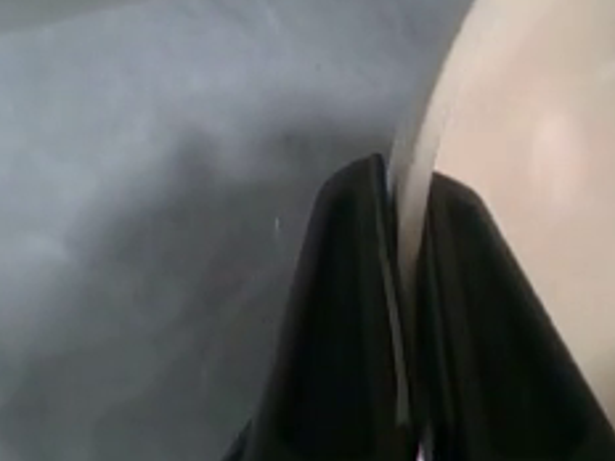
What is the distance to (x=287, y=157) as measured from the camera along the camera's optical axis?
2.103 feet

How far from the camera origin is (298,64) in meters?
0.632

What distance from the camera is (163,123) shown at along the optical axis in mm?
628

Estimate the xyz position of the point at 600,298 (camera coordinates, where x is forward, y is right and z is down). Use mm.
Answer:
(168, 57, 13)

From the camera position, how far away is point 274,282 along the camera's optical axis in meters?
0.653

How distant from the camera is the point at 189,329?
25.68 inches

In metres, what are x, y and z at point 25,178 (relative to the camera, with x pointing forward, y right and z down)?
(0.624, -0.201, -0.036)

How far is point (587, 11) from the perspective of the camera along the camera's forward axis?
151mm

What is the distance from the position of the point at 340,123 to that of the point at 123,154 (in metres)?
0.159

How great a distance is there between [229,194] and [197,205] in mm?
24

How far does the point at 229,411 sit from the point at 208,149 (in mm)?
200

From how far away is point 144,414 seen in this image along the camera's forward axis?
2.162 ft

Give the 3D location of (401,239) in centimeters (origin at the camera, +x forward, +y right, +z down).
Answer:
(10.8, 1.2, 0.1)

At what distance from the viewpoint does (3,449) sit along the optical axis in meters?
0.653

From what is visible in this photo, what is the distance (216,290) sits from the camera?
650mm

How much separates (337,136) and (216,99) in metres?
0.093
